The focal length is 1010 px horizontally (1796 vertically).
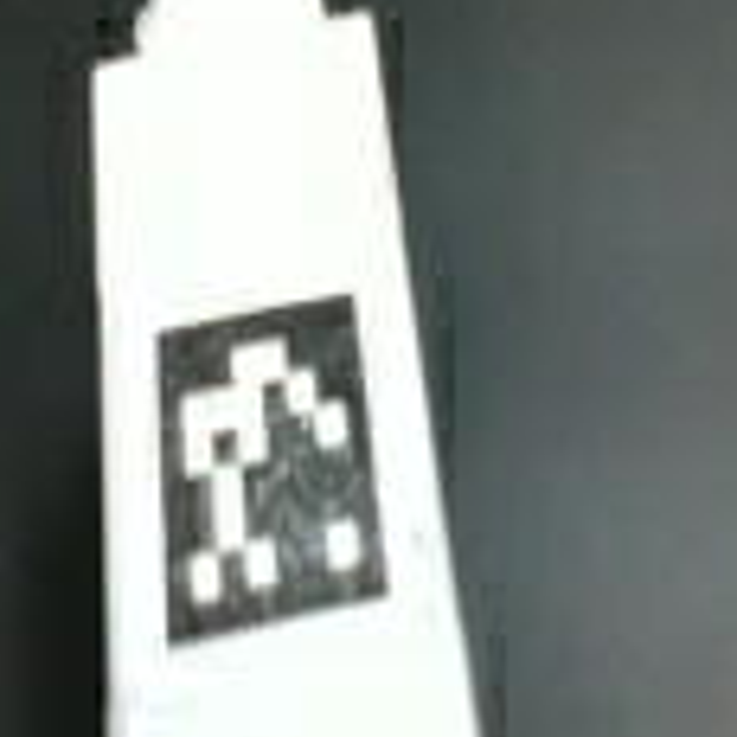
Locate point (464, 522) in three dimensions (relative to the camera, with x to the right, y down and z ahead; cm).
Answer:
(1.2, 1.1, 12.7)

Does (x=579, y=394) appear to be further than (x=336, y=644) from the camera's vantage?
Yes

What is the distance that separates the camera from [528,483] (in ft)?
0.424

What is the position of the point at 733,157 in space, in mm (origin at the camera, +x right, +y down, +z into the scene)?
(52, -17, 150)

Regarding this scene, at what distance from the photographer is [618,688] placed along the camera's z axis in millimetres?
120

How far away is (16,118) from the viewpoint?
0.148 metres

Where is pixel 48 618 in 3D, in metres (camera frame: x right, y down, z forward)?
(-0.039, 0.017, 0.120)

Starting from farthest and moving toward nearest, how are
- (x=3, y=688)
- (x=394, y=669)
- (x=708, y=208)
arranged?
(x=708, y=208) > (x=3, y=688) > (x=394, y=669)

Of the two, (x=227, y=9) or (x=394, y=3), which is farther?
(x=394, y=3)

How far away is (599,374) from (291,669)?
0.063 m

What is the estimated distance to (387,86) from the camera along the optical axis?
0.153 metres

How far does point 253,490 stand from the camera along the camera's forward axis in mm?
92

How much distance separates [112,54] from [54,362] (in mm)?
33

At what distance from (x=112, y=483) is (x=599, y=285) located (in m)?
0.075

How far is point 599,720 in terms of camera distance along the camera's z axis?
0.388ft

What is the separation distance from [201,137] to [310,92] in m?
0.012

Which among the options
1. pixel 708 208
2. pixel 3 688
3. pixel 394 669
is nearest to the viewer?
pixel 394 669

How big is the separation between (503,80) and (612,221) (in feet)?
0.068

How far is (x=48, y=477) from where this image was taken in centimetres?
12.7

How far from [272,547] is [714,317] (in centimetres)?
7.5

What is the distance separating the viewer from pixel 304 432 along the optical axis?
0.095 meters

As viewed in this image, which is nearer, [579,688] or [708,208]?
[579,688]

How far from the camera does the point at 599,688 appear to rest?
120 millimetres
